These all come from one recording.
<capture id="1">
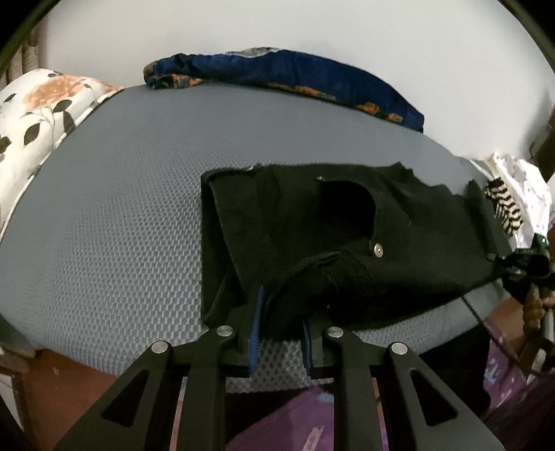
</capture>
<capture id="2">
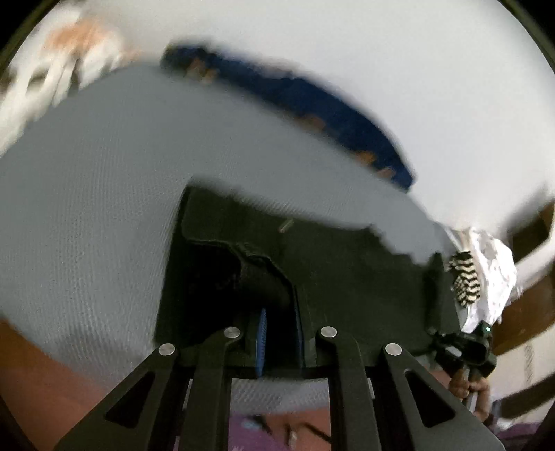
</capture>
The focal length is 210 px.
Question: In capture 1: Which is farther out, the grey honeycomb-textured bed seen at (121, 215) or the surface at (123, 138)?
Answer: surface at (123, 138)

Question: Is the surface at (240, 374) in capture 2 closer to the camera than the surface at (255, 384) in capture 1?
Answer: Yep

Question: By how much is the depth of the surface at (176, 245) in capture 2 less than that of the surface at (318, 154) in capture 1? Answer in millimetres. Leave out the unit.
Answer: 114

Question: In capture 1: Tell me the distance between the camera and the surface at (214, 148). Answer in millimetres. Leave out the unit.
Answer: 272

